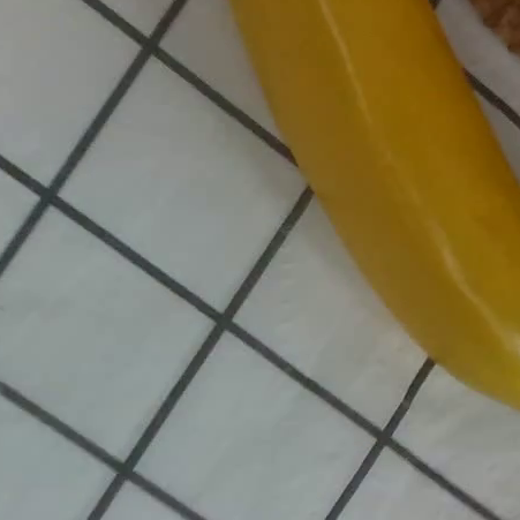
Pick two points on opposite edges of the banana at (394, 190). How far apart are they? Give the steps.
Physical span ~ 3.8 cm
Endpoints: (332, 221), (495, 140)
Span in pixels = sqrt((495 - 332)**2 + (221 - 140)**2) = 182 px
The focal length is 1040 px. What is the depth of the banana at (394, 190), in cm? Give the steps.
Distance from the camera = focal length * physical span / span in pixels = 1040 * 3.8 / 182 = 21.7 cm
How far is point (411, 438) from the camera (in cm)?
25.1
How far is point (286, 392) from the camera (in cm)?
24.3
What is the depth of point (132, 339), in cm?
23.4
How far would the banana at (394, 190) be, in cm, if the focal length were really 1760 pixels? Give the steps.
Distance from the camera = focal length * physical span / span in pixels = 1760 * 3.8 / 182 = 36.7 cm
